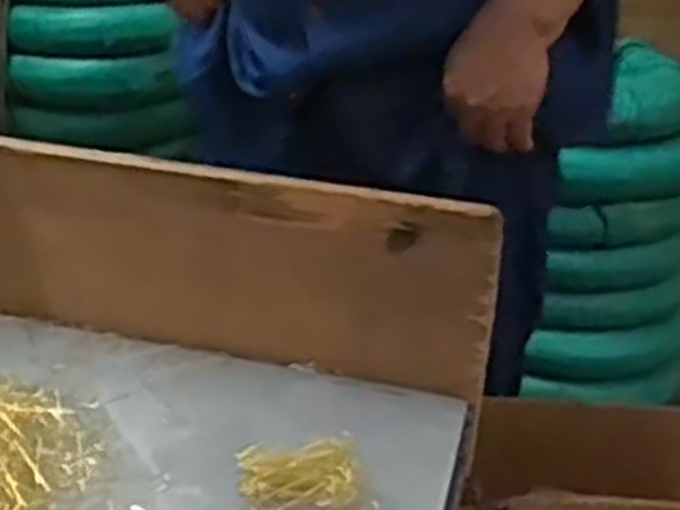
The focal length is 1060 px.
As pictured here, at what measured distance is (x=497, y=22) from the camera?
1.036 metres

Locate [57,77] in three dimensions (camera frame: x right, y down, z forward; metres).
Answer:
(-0.488, -0.308, 1.793)

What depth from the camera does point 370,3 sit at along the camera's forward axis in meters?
1.014

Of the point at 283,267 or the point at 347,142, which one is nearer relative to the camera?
the point at 283,267

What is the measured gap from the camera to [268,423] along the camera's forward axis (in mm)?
712

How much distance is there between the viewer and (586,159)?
161.7cm

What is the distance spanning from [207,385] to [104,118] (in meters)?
1.160

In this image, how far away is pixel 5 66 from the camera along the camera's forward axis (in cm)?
179.2

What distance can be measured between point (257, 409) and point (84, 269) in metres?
0.189

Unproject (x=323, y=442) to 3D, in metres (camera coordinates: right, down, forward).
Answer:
(-0.011, 0.118, 0.672)

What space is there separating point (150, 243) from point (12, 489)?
23.6 centimetres

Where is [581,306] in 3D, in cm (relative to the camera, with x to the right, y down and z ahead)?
(38.6, 8.2, 174.7)

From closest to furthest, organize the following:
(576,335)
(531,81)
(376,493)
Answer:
(376,493) < (531,81) < (576,335)

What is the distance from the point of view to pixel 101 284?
2.676 feet

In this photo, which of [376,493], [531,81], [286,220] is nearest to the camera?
[376,493]

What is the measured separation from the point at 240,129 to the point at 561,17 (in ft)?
1.167

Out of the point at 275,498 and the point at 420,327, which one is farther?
the point at 420,327

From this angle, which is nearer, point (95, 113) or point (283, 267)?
point (283, 267)

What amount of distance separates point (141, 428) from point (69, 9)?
47.50 inches

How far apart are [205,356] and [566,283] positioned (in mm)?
1048

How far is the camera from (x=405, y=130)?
1054mm

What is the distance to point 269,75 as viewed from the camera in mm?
1102

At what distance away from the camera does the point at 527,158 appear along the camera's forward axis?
3.522 ft
